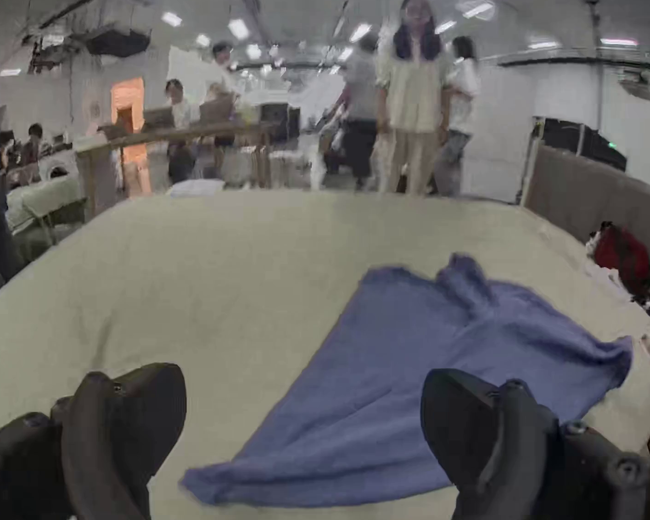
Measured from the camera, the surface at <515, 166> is 272.1 cm away.
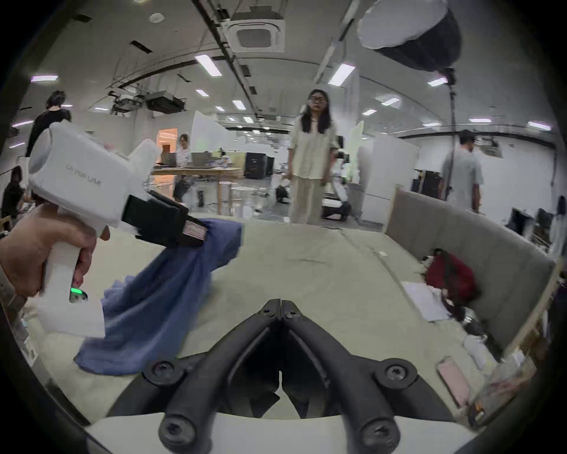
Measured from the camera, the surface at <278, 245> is 76.1 cm away.
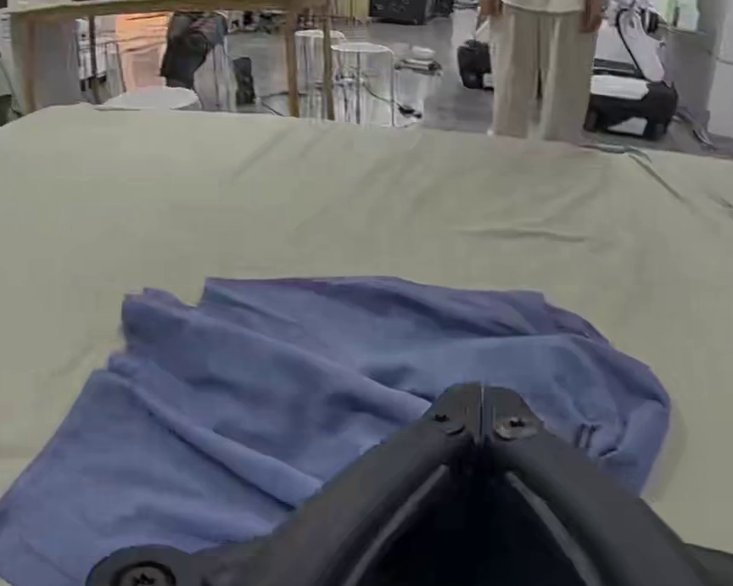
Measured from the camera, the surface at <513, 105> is 142.5 cm away.
